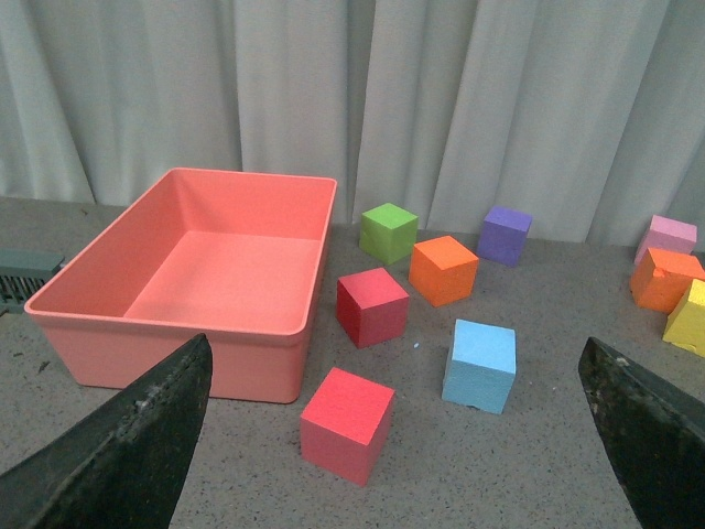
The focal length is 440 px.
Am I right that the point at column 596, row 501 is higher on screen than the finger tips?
No.

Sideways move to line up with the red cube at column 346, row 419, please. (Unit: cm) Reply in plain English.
Seen from the wrist camera, the red cube at column 346, row 419 is offset from the fingertips by 1.4 centimeters to the left.

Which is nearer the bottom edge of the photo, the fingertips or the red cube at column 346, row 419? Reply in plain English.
The red cube at column 346, row 419 is nearer the bottom of the photo than the fingertips.

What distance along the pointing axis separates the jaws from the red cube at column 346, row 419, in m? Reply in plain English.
To be level with the red cube at column 346, row 419, the gripper must still advance 0.160 meters.

